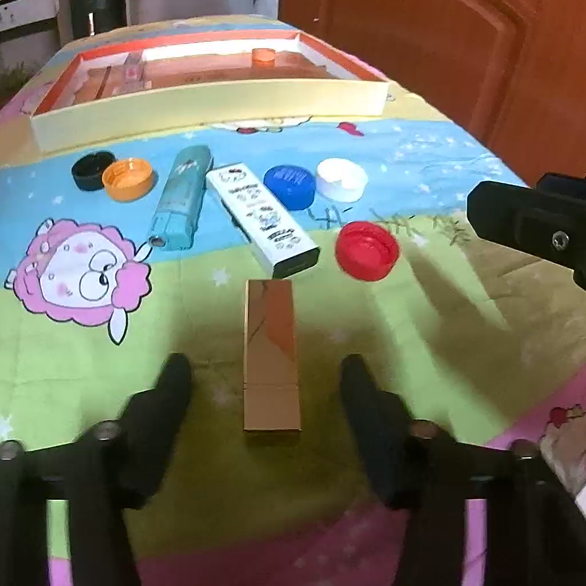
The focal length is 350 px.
- What's the actual width across the gold box near [271, 356]?
- 1.8 centimeters.
- Ranking the gold box near [271, 356] and the teal tube box near [183, 198] by distance from the camera, which comes out farther?
A) the gold box
B) the teal tube box
- B
- What's the distance to the white printed box near [262, 218] from the camera position?
A) 16.9 centimeters
B) 9.0 centimeters
- A
